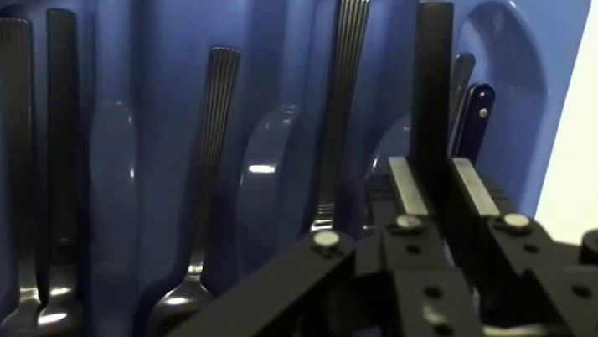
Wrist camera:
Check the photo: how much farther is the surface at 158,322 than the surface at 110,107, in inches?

It's 2.5 inches farther away.

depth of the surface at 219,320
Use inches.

Looks like 3.9 inches.

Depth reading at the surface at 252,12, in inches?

That's 9.7 inches.

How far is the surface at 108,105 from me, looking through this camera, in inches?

About 8.4 inches.

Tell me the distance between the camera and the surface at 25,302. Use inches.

Somewhere near 10.5 inches.

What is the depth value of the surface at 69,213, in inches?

Around 10.0 inches.

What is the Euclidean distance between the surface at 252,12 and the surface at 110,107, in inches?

Somewhere around 2.9 inches.

